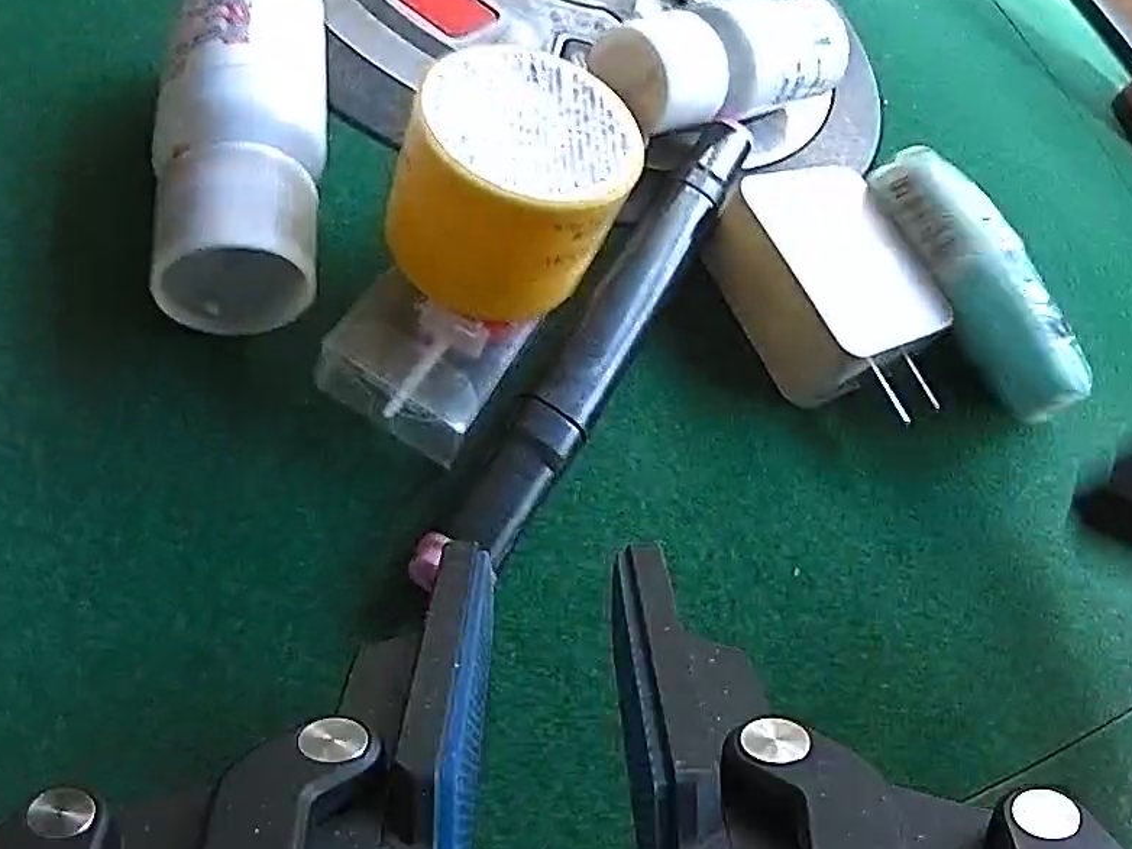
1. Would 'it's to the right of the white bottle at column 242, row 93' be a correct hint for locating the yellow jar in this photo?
yes
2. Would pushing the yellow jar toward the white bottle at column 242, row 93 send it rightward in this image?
no
